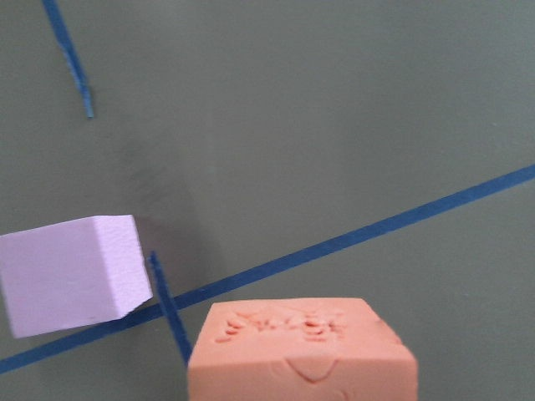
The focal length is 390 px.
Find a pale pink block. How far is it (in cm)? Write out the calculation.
Position in the image: (75, 273)
Endpoints: (62, 222), (84, 325)
Apparent size = √((84 - 62)² + (325 - 222)²) = 105 px
Physical size ≈ 5.9 cm
Depth = focal length × physical size / apparent size = 390 × 5.9 / 105 = 21.9 cm
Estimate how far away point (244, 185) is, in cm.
27.8
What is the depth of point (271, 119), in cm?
27.9
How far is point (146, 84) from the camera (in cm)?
27.9
